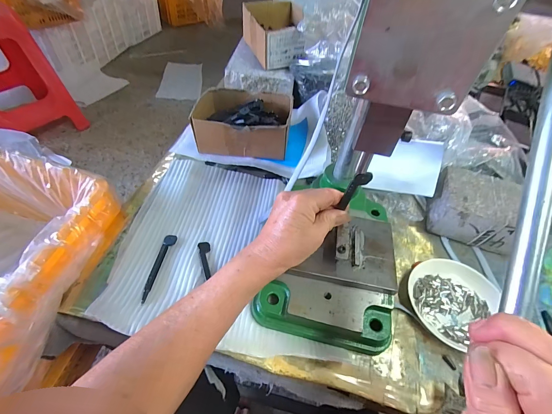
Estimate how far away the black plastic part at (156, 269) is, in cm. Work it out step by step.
Edge pixels: (176, 235), (141, 302)
Actual size ≈ 9.9 cm
Size in pixels = √((176 − 141)² + (302 − 235)²) = 76 px
Focal length ≈ 290 px
Distance from the camera = focal length × actual size / size in pixels = 290 × 9.9 / 76 = 37.8 cm
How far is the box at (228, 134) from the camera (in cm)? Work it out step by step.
Edge pixels: (189, 120), (290, 120)
Actual size ≈ 18.6 cm
Size in pixels = 290 − 189 = 101 px
Distance from the camera = focal length × actual size / size in pixels = 290 × 18.6 / 101 = 53.4 cm
